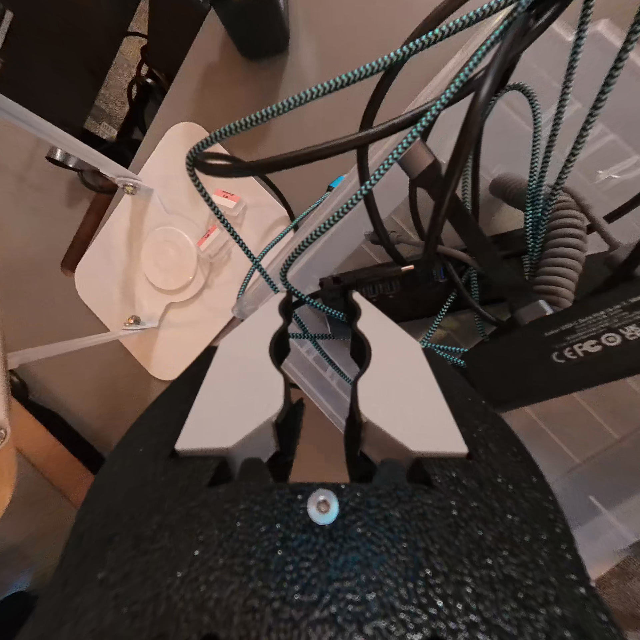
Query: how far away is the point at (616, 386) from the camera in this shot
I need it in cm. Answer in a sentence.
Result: The distance from the camera to the point at (616, 386) is 21.3 cm.
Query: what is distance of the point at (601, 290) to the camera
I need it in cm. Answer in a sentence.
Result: The point at (601, 290) lies at roughly 11.4 cm from the camera.
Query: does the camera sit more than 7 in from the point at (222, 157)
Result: Yes
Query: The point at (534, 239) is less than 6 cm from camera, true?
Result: No
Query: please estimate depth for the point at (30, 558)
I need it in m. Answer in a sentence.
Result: The point at (30, 558) lies at roughly 0.296 m from the camera.
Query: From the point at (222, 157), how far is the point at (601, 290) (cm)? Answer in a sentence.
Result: Measured point to point, the point at (222, 157) and the point at (601, 290) are 27.3 cm apart.
